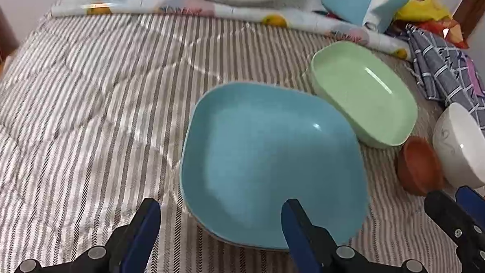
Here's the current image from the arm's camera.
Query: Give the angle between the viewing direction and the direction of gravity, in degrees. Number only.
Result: 34
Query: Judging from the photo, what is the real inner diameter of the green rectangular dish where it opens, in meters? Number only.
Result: 0.144
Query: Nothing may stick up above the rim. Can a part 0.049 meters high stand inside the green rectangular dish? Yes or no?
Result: No
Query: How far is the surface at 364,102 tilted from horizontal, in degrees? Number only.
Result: 0
